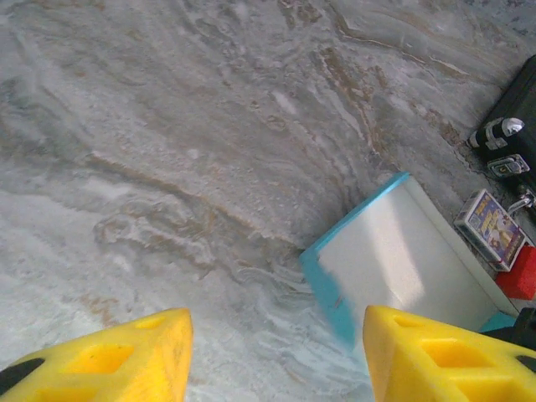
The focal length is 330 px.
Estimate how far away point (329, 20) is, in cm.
39.0
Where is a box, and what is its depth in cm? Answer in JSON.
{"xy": [487, 225], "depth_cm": 39.5}
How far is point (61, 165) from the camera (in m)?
0.27
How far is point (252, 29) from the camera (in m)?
0.35
